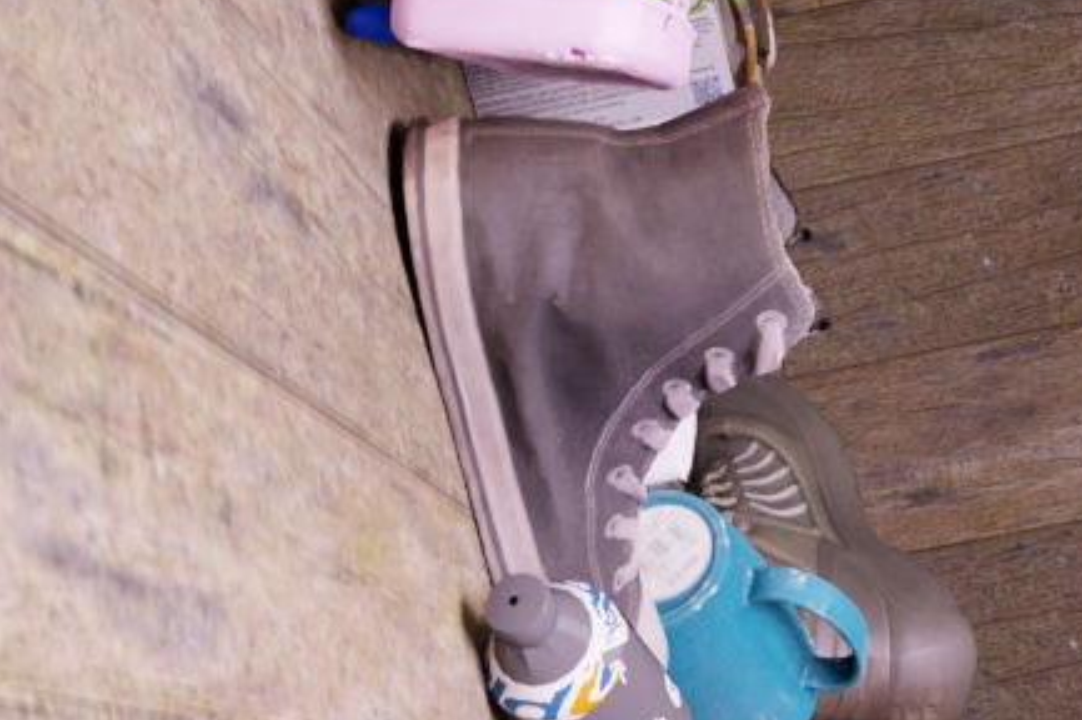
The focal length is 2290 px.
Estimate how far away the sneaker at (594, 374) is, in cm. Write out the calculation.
Edges: (627, 130), (630, 615)
Physical span across the line of sight ~ 16.1 cm
Apparent span = sqrt((630 - 627)**2 + (615 - 130)**2) = 485 px
Distance = focal length * physical span / apparent span = 2290 * 16.1 / 485 = 76.0 cm
